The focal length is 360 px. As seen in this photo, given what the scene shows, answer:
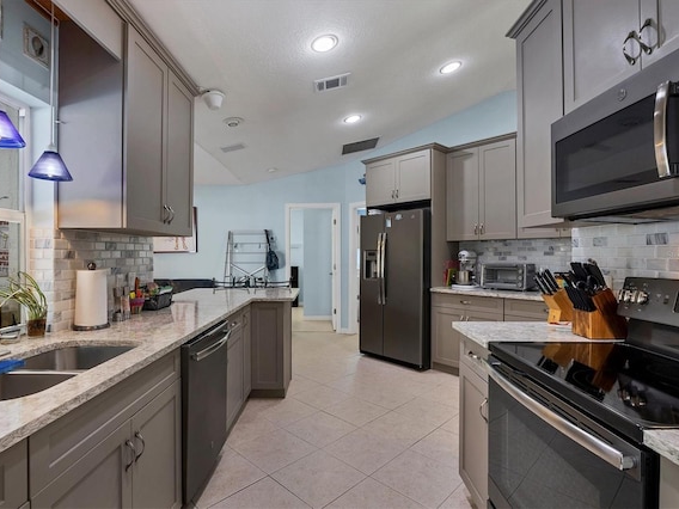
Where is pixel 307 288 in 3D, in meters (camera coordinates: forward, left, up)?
(6.46, 0.58, -0.61)

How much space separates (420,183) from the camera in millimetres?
4017

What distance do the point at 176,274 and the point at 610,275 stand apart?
21.2ft

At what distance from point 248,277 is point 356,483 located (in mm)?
4660

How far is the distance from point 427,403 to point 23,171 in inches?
122

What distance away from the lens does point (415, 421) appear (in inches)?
107

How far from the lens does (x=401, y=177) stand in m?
4.19

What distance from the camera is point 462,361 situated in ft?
6.11

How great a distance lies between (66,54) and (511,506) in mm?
2709

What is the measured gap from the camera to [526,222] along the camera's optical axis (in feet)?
6.23

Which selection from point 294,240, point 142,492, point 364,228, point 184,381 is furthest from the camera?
point 294,240

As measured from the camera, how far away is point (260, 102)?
2.88 metres

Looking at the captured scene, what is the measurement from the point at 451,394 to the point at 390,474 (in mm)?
1374

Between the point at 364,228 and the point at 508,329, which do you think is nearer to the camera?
the point at 508,329

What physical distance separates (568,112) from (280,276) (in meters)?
5.28

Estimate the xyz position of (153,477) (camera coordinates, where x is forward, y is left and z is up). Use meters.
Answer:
(1.39, 0.73, -0.88)

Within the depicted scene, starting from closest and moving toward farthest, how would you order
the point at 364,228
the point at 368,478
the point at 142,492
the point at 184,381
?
the point at 142,492, the point at 184,381, the point at 368,478, the point at 364,228

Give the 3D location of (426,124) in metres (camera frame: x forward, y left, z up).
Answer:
(4.66, -1.10, 1.66)

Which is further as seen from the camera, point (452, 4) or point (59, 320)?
point (452, 4)

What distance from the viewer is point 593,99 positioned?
131 cm

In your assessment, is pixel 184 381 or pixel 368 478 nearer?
pixel 184 381

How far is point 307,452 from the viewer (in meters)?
2.28

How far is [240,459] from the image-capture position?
7.14 feet
